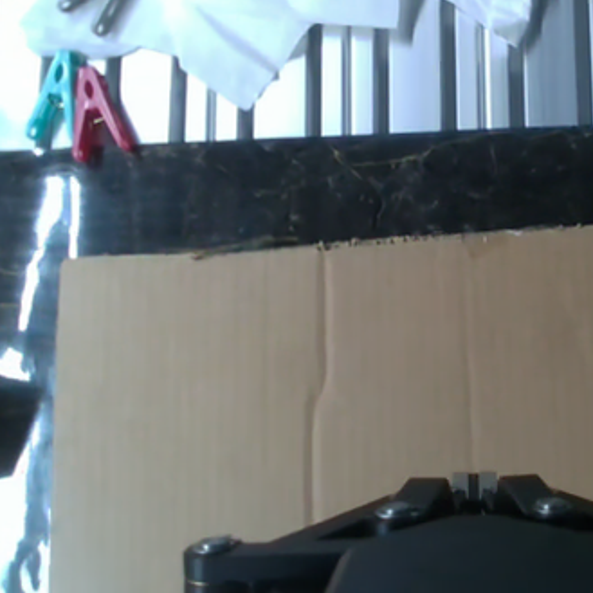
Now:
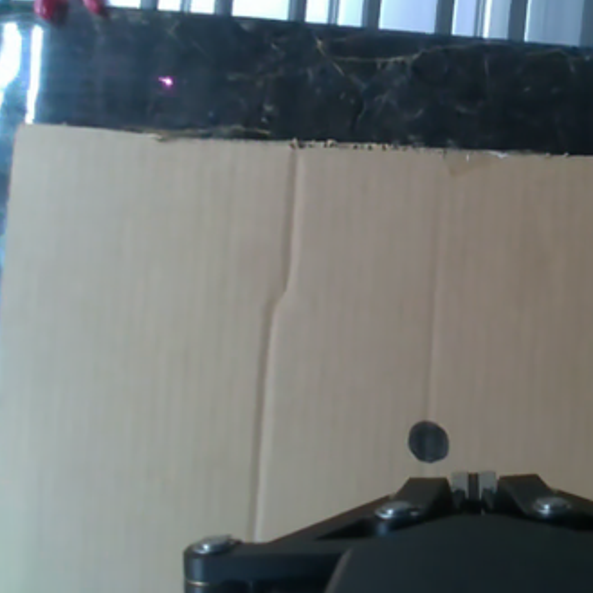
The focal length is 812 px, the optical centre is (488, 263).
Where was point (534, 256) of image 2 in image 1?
[560, 326]
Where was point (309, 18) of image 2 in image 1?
[324, 133]
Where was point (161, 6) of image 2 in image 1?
[188, 138]
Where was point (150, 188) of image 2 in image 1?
[189, 304]
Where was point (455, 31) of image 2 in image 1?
[460, 126]
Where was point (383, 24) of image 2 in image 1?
[392, 129]
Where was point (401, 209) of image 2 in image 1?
[426, 296]
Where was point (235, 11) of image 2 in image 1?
[256, 135]
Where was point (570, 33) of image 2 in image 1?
[567, 115]
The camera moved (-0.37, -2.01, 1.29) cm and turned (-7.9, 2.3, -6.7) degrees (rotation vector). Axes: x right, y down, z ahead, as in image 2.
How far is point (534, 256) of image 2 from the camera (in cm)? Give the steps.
Same point in image 1: (560, 326)
Lens distortion: small
Without the rotation = (560, 326) rotated by (7.9, -2.3, 6.7) degrees = (526, 220)
Disparity in y = 220 - 256 = -36 px
Pixels from centre = 220 - 263 = -43 px
Depth = (focal length · move down - pixels from centre · move ahead) / disparity = (812 · (-2.01) - (-43) · 1.29) / (-36) = (-1632.12 - (-55.47)) / (-36) = -1576.65 / (-36) = 43.8 cm
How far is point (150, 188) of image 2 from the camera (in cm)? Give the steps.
Same point in image 1: (189, 304)
Lens distortion: small
Without the rotation = (189, 304) rotated by (7.9, -2.3, 6.7) degrees = (153, 154)
Disparity in y = 154 - 188 = -34 px
Pixels from centre = 154 - 263 = -109 px
Depth = (focal length · move down - pixels from centre · move ahead) / disparity = (812 · (-2.01) - (-109) · 1.29) / (-34) = (-1632.12 - (-140.61)) / (-34) = -1491.51 / (-34) = 43.9 cm
